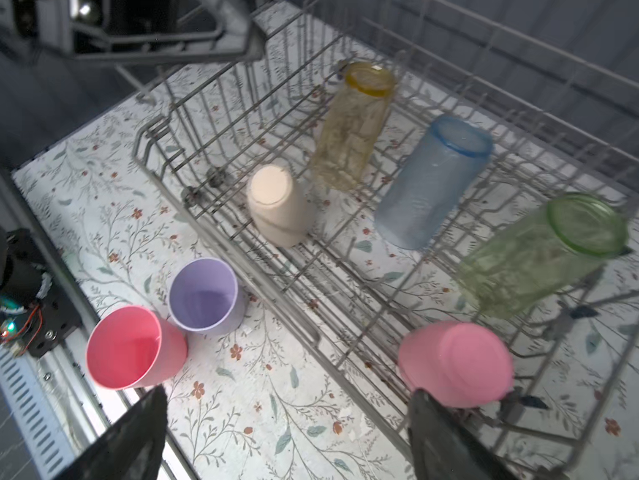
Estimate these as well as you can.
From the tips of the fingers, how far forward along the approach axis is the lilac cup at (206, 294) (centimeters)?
25.3 cm
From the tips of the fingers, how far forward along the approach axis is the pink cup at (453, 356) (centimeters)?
11.2 cm
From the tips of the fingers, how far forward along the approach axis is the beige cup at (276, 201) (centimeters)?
22.9 cm
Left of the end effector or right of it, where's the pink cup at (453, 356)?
right
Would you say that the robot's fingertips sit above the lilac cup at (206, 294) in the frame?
no
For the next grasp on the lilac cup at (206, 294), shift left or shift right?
left
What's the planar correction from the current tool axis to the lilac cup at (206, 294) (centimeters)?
left: 11.8 cm, down: 14.3 cm
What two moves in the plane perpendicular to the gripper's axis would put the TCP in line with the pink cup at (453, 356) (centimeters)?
right: 13.6 cm, down: 9.8 cm
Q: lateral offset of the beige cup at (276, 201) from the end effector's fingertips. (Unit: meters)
left: 0.018 m
